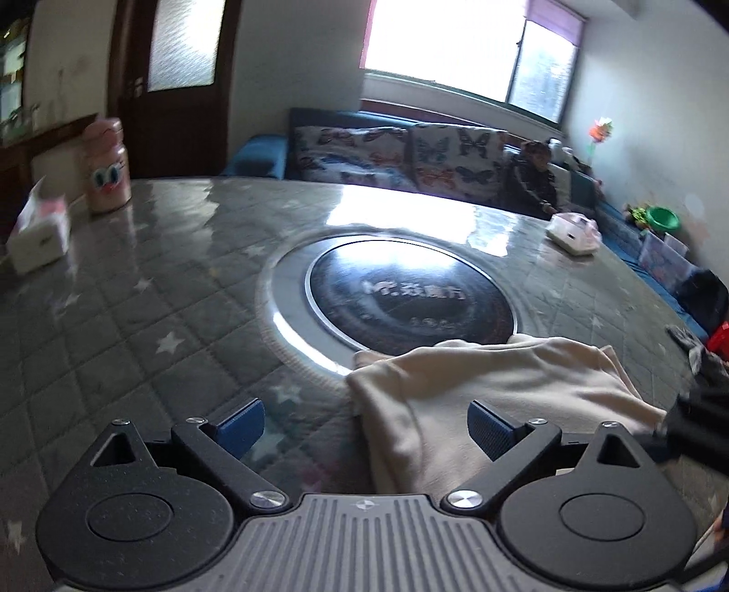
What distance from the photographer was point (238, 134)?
5.445 ft

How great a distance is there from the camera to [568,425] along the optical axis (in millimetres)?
203

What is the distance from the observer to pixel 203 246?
35.5 centimetres

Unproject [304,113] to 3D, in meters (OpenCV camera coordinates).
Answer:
(-0.345, -1.146, 1.596)

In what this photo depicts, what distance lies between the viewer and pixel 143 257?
12.72 inches

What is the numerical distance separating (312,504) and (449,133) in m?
2.020

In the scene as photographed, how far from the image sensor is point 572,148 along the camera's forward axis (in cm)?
240.3

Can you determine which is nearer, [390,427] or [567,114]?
[390,427]

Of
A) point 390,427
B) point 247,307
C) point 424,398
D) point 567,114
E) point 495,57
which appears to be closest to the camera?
point 390,427

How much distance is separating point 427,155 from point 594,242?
1.393 m

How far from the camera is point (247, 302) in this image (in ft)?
0.959

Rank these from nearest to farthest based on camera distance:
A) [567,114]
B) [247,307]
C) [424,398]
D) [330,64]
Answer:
[424,398] < [247,307] < [330,64] < [567,114]

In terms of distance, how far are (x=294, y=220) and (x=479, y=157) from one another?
172.7cm

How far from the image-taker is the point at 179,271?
12.27 inches

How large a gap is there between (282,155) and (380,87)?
1377 millimetres

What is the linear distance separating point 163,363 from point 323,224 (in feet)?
0.969

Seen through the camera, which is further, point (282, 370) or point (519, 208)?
point (519, 208)

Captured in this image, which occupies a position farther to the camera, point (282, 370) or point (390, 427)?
point (282, 370)

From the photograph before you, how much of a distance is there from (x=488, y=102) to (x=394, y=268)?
2.861 m

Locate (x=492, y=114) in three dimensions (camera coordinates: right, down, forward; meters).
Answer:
(1.064, -1.743, 2.342)

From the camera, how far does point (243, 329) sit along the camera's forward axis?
26.4 cm

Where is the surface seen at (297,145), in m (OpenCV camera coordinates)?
(-0.363, -0.917, 1.579)

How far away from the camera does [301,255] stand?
37.5 centimetres
